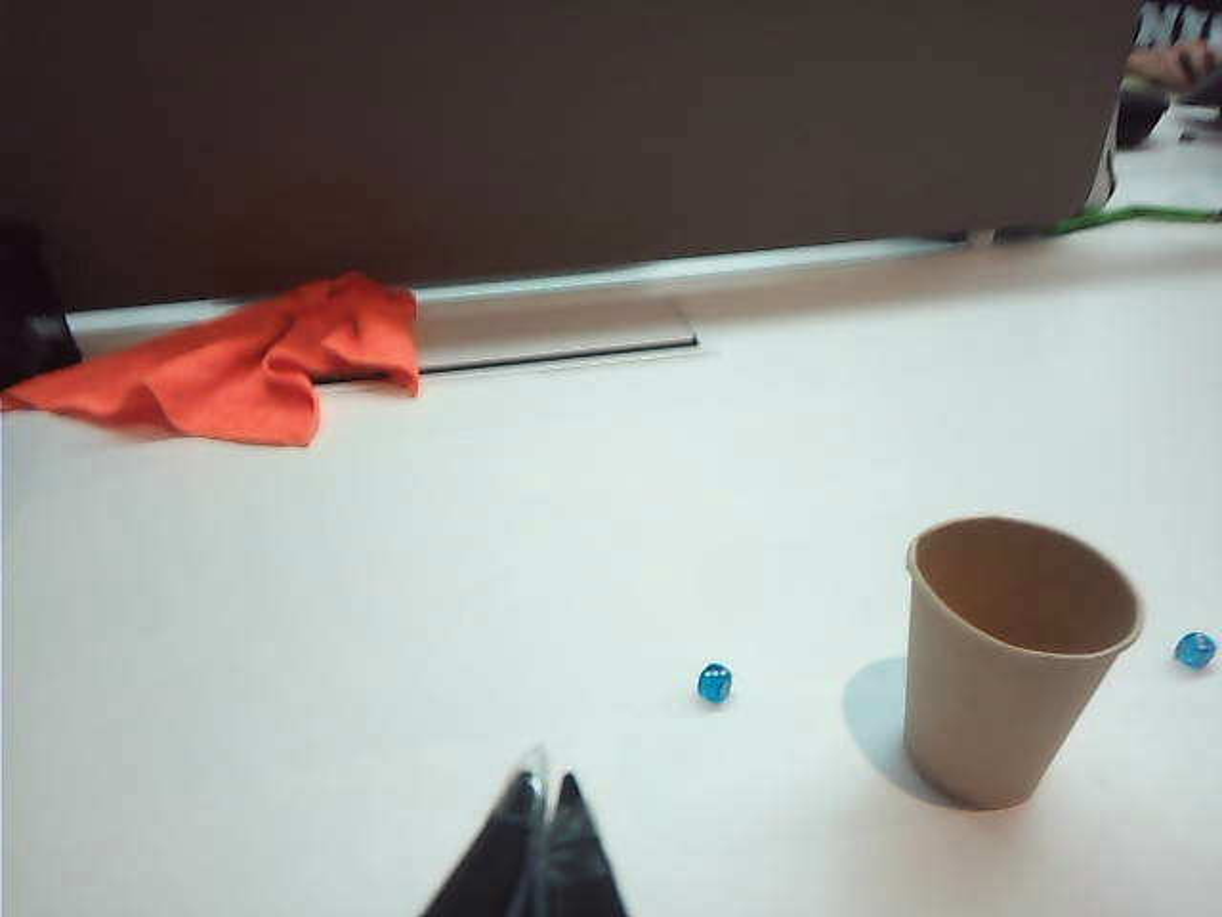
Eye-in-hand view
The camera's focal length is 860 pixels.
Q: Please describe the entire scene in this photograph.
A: A white surface holds a plain brown cup, two small translucent blue objects and a crumpled orange-red cloth. A large dark panel stands across the back, with a green cable near its right end. The dark, pointed tips of a gripper are visible at the bottom edge.
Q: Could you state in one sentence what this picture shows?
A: The picture shows a gripper's dark tips above a white surface with a brown cup, two small blue objects and an orange-red cloth in front of a dark panel.
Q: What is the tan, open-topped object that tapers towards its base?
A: A paper cup
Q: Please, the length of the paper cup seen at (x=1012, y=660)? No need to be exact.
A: 11 cm
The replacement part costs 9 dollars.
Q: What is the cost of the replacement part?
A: The replacement part costs 9 dollars.
